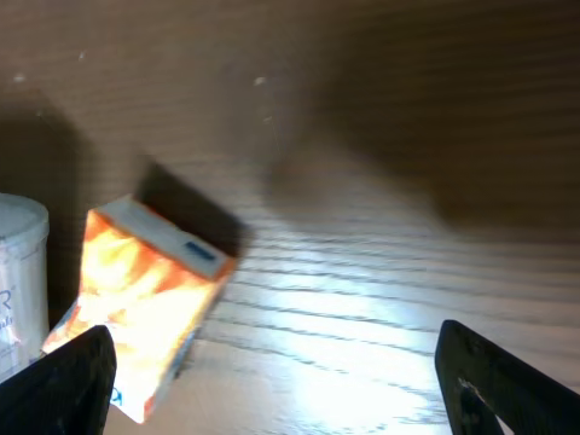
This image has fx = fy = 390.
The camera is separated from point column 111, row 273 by 13.0 centimetres.
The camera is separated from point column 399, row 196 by 13.0 centimetres.
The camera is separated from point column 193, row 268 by 13.1 centimetres.
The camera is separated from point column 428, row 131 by 12.4 centimetres.
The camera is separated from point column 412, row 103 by 12.4 centimetres.
